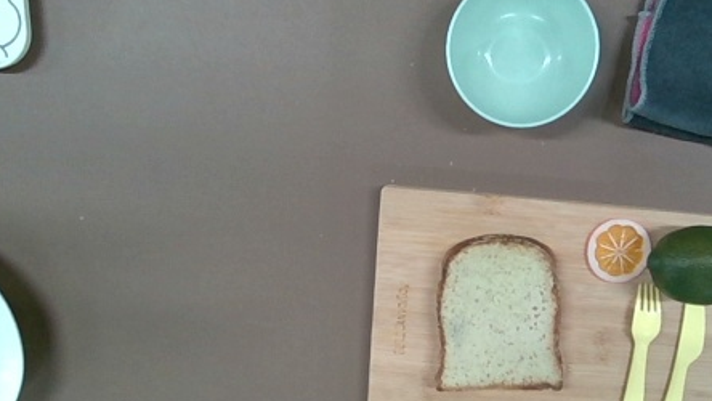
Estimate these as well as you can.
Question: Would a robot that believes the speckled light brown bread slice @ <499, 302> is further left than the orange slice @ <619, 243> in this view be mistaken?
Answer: no

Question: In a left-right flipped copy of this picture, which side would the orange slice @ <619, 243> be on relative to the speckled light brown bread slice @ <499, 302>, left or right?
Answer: left

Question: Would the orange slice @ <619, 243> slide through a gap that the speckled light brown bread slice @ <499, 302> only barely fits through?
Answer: yes

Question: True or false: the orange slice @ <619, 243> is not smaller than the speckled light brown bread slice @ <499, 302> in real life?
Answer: false

